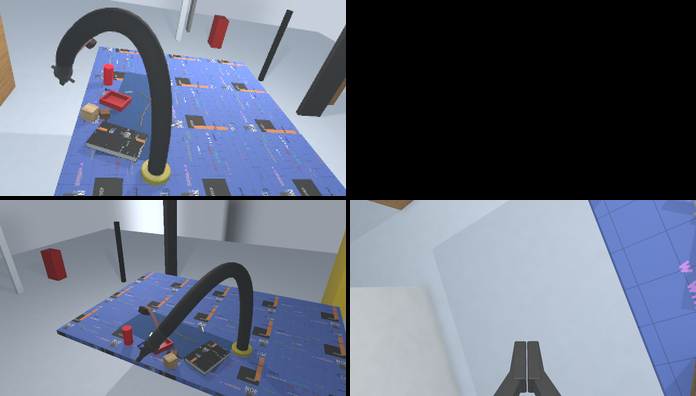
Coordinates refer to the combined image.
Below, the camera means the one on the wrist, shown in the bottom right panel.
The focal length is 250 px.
Tell me the distance from the viewpoint to the spot at x=379, y=355. Tell me briefly.
Answer:
Estimated at 95.2 cm.
Which of these is closer to the viewer: the spot at x=498, y=275 or the spot at x=599, y=300? Tell me briefly.
Answer:
The spot at x=599, y=300, by the look of it.
What depth does the camera see the spot at x=364, y=265 at? Answer in a sentence.
Answer:
Its depth is about 150.3 cm.
The spot at x=610, y=345 nearer to the lens than the spot at x=419, y=202? Write 1 for yes and 0 for no.
Answer:
1
The spot at x=499, y=276: less than 200 cm from camera? Write 1 for yes and 0 for no.
Answer:
1
what's the real distance the spot at x=498, y=275 to the spot at x=419, y=202
Tell me briefly.
Answer:
Roughly 60.7 cm in a straight line.
